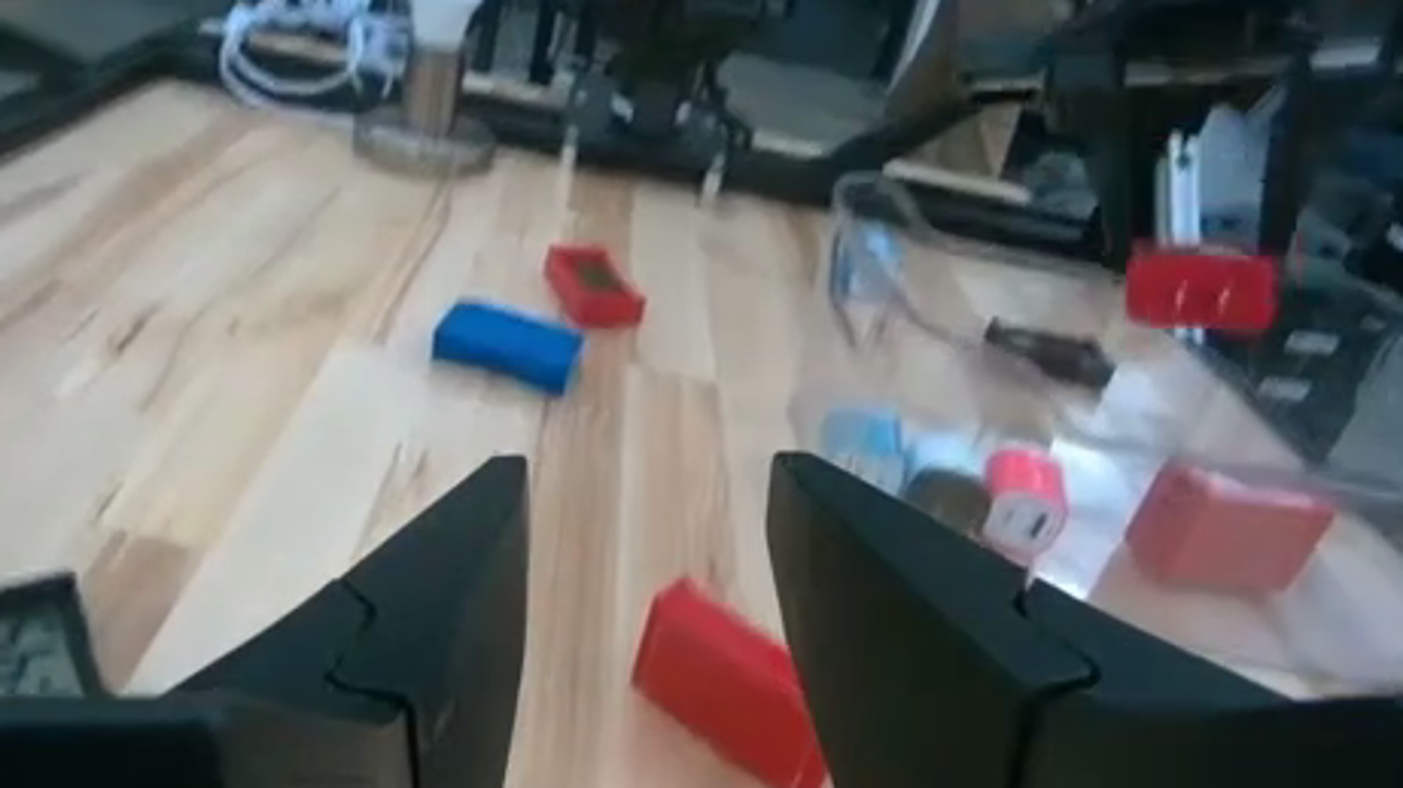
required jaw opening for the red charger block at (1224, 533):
0.061 m
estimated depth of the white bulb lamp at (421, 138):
0.670 m
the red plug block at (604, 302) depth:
0.504 m
